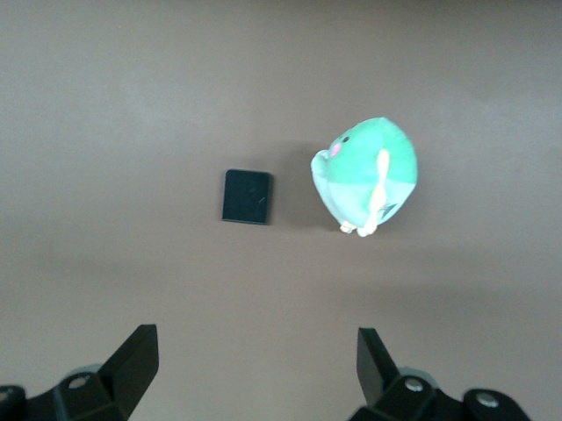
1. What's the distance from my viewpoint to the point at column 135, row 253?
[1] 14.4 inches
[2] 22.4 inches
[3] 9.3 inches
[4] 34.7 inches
[2]
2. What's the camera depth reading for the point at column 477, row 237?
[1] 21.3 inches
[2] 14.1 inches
[1]
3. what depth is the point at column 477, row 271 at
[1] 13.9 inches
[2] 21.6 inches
[2]
